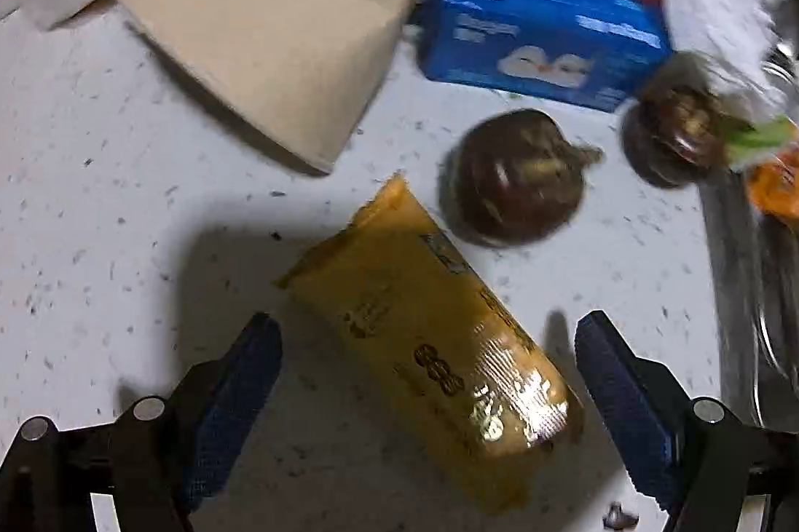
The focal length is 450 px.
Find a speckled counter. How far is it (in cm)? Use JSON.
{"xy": [63, 242], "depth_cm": 11.8}
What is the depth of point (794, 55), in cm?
29.1
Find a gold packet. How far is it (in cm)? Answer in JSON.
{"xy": [435, 352], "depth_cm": 10.8}
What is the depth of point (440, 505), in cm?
10.6
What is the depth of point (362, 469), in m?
0.108
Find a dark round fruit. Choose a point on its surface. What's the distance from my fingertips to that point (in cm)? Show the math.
Where the fingertips would meet: at (430, 322), depth ≈ 13.1 cm
Dark round fruit: at (518, 187), depth ≈ 11.6 cm
Forward = object depth - fingertip depth = 11.6 - 13.1 = -1.5 cm
Right of the fingertips ≈ 2.3 cm
Down from the fingertips ≈ -4.0 cm
Distance = √(forward² + right² + down²) = √((-1.5)² + 2.3² + (-4.0)²) = 4.9 cm
